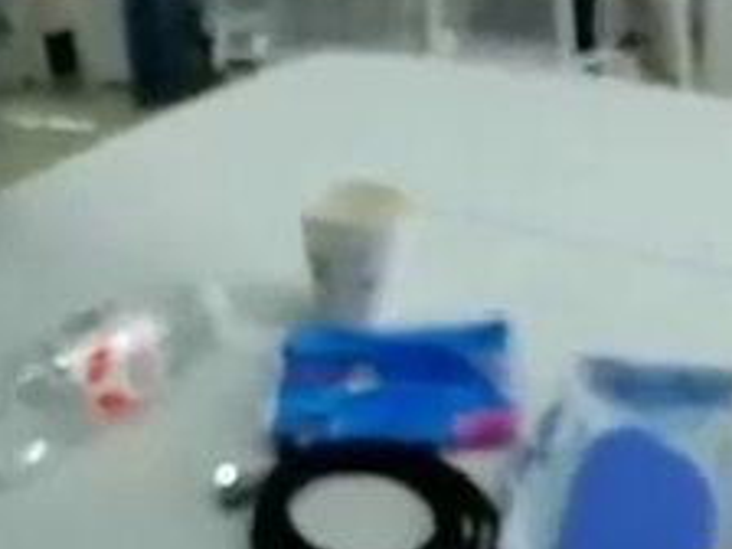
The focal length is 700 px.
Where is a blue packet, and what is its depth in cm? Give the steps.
Location: (390, 383)
Edge pixels: (279, 382), (508, 382)
Apparent size = 508 - 279 = 229 px
True size ≈ 12.6 cm
Distance from the camera = focal length · true size / apparent size = 700 · 12.6 / 229 = 38.5 cm
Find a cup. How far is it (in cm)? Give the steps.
Location: (354, 220)
Edge pixels: (305, 251), (393, 251)
Apparent size = 393 - 305 = 88 px
True size ≈ 5.5 cm
Distance from the camera = focal length · true size / apparent size = 700 · 5.5 / 88 = 43.8 cm
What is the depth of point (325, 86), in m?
1.013
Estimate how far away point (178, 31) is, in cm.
353.6
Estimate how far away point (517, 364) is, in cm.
40.4
